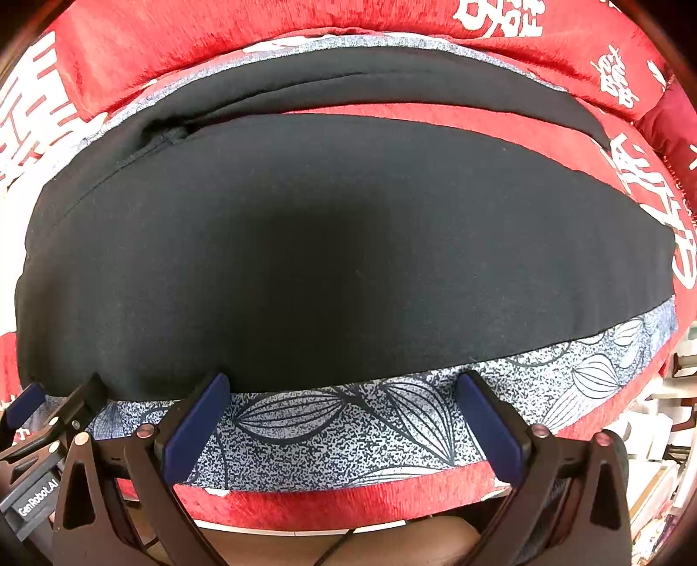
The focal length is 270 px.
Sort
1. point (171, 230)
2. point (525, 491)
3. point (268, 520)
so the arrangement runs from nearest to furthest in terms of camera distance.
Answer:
point (525, 491) < point (268, 520) < point (171, 230)

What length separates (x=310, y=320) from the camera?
0.421ft

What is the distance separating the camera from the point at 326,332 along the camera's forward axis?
12.7 centimetres

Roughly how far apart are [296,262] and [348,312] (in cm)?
3.7

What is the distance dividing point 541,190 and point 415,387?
0.551 feet

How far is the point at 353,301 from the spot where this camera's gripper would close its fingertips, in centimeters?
3.5

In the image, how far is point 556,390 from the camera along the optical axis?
4.62 inches

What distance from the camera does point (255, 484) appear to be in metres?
0.112

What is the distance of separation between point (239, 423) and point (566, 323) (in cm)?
20.1

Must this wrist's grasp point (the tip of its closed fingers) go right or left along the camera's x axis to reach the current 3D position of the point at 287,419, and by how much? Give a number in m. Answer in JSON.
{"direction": "left", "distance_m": 0.028}

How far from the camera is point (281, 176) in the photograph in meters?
0.145

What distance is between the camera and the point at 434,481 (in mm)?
116

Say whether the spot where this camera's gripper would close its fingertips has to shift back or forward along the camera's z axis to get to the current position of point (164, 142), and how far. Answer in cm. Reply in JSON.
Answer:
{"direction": "forward", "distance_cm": 2.7}

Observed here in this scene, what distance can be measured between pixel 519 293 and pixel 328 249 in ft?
0.365

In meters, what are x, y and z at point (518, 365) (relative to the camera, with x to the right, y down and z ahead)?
(0.098, 0.038, 0.122)

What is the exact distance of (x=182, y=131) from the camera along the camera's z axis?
0.161m

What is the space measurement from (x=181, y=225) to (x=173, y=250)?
1.7 cm

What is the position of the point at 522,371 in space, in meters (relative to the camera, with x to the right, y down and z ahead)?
(0.101, 0.042, 0.122)

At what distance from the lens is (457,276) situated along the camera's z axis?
0.436 ft

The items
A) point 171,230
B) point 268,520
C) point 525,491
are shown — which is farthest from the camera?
point 171,230

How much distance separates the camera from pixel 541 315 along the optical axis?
12.8 centimetres

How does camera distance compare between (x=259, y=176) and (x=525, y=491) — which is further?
(x=259, y=176)

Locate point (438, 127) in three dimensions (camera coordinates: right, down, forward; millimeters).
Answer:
(69, -121, 155)

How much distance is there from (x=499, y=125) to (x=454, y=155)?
8.8 cm

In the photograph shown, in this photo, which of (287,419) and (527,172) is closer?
(287,419)

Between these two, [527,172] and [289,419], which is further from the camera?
[527,172]

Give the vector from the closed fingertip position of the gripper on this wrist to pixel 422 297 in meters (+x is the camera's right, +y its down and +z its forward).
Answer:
(0.039, -0.036, 0.001)
